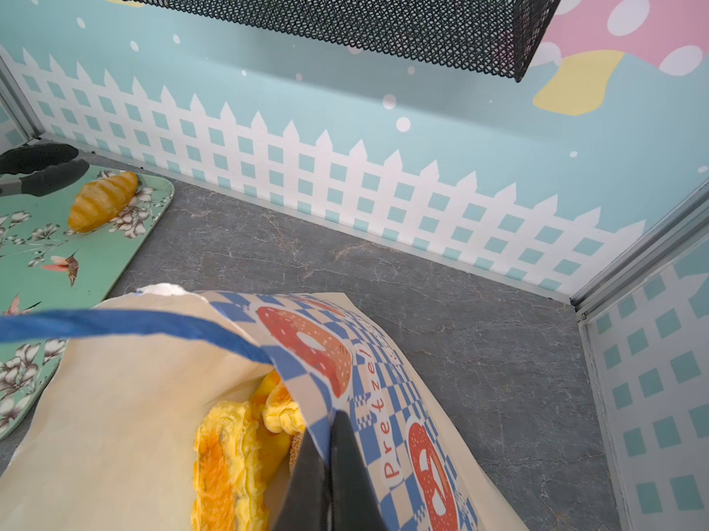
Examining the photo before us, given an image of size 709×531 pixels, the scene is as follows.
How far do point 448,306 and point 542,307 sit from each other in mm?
167

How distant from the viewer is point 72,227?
0.475m

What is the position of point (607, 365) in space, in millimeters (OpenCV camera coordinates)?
(399, 149, 539)

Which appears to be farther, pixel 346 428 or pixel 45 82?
pixel 45 82

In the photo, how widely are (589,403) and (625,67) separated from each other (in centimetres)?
40.1

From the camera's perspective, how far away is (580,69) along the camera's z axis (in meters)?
0.375

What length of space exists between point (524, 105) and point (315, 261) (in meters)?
0.361

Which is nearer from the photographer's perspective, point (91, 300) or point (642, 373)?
point (91, 300)

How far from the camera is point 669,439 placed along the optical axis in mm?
420

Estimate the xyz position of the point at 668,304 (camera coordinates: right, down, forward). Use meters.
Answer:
(0.427, 0.050, 0.469)

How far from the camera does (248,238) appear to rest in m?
0.545

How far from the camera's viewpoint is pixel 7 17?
49.6cm

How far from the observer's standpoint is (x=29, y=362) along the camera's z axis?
1.208ft

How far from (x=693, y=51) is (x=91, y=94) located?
89.7 cm

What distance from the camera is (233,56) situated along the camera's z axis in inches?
17.96

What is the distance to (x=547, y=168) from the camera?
46.1 centimetres
